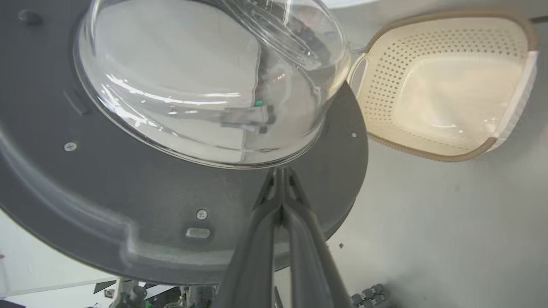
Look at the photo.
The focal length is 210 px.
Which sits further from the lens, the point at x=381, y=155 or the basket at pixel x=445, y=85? point at x=381, y=155
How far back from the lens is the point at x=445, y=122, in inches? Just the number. 16.8
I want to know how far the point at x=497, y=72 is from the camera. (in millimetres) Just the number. 345
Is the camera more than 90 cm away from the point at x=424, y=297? no
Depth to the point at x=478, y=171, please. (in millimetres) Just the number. 368
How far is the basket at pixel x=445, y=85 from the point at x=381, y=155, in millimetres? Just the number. 206
